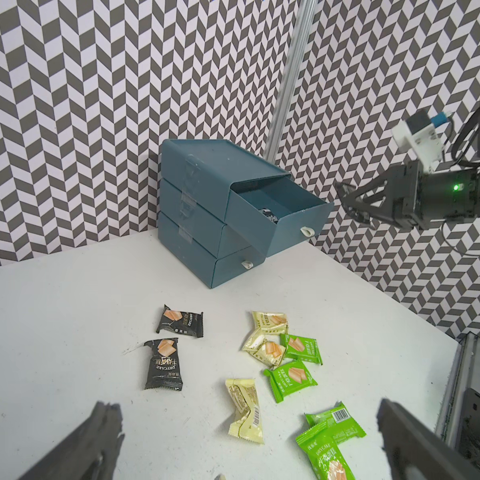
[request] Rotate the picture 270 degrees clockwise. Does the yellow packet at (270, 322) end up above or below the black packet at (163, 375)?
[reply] above
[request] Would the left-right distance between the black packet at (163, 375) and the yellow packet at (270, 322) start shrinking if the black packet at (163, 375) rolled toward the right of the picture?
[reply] yes
